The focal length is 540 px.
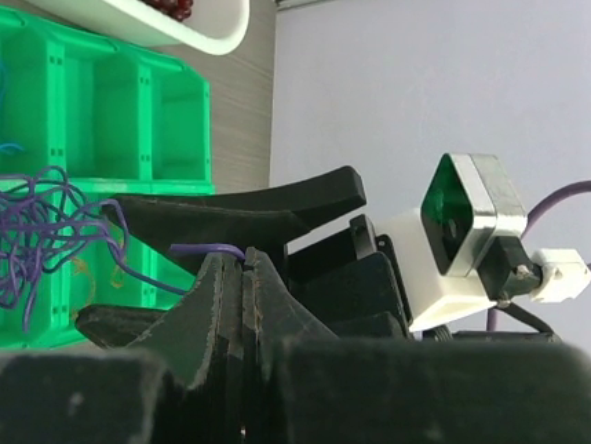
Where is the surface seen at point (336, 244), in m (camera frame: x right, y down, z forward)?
(0.020, 0.011, 0.276)

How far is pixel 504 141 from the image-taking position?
0.857 meters

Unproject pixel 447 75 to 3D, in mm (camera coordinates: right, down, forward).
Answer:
(250, -244, 904)

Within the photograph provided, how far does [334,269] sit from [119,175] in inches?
16.34

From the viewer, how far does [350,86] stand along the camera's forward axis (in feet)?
3.222

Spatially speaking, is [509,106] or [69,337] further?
[509,106]

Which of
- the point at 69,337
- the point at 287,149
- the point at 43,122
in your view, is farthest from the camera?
the point at 287,149

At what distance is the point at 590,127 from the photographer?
0.804m

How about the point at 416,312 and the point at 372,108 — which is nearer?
the point at 416,312

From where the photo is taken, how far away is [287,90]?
1033 millimetres

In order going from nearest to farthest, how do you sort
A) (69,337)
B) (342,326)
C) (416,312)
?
(342,326) < (416,312) < (69,337)

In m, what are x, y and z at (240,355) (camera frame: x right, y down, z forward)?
(-0.008, 0.019, 0.079)

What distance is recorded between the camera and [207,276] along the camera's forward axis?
0.116 m

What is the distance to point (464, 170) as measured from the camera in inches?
9.04

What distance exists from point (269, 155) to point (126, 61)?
0.426 metres

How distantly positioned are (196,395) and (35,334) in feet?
1.757

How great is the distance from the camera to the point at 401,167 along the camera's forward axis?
36.65 inches

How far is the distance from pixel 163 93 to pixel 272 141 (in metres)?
0.320

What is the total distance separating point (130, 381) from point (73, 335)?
59.9 centimetres

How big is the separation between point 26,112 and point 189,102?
24.5 centimetres

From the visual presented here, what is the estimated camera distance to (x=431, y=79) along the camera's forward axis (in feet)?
3.006

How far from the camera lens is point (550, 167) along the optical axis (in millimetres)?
826

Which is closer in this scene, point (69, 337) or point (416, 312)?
point (416, 312)
